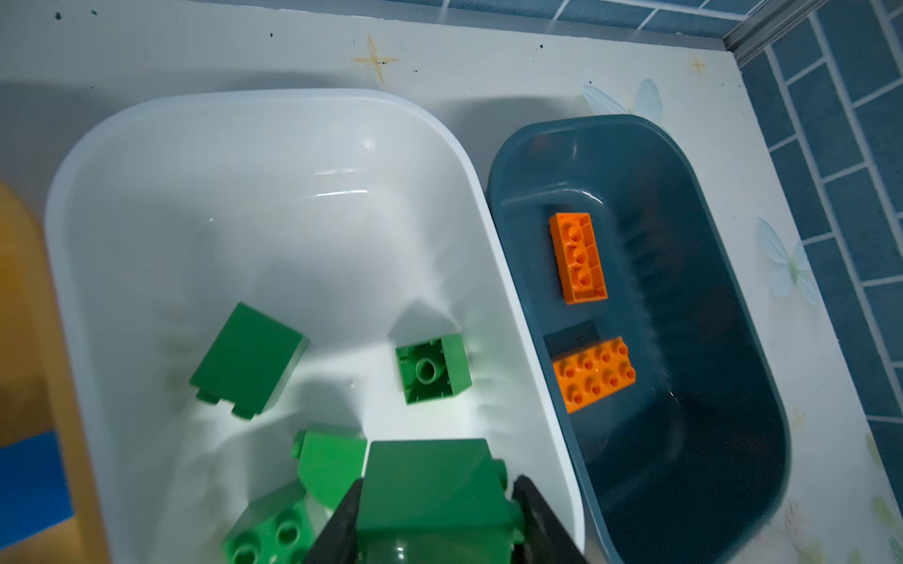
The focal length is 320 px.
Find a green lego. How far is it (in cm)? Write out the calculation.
Position in the image: (437, 513)
Edges: (360, 501), (510, 501)
Apparent size = 510 - 360 = 150 px
Actual size ≈ 3.7 cm
Distance = focal length · actual size / apparent size = 320 · 3.7 / 150 = 7.9 cm
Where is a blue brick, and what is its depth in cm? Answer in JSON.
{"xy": [816, 102], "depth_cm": 38.2}
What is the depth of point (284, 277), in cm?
17.9
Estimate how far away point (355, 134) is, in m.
0.16
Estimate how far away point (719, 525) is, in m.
0.19
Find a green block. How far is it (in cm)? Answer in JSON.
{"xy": [242, 372], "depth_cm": 14.0}
